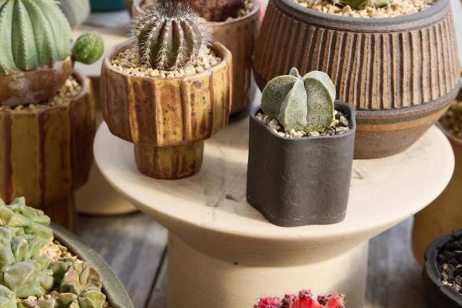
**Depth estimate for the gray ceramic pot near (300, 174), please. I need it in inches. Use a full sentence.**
The gray ceramic pot near (300, 174) sits 35.6 in from the camera.

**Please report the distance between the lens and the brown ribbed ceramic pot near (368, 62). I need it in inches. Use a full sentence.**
The brown ribbed ceramic pot near (368, 62) appears at a camera distance of 37.4 in.

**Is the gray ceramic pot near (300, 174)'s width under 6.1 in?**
yes

